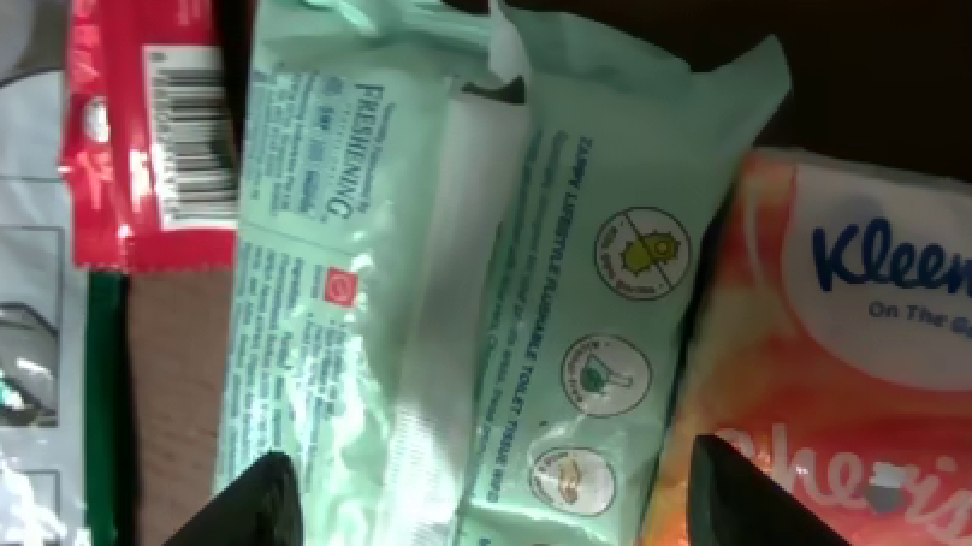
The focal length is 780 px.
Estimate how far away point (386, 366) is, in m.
0.116
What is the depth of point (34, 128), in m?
0.141
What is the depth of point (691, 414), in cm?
10.8
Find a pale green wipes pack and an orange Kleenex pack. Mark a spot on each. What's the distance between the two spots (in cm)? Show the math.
Pale green wipes pack: at (470, 234), depth ~ 11.0 cm
Orange Kleenex pack: at (925, 342), depth ~ 9.7 cm
Offset across the image ~ 5.8 cm
Depth offset = 11.0 - 9.7 = 1.3 cm
Distance = sqrt(offset across the image**2 + depth offset**2) = sqrt(5.8**2 + 1.3**2) = 5.9 cm
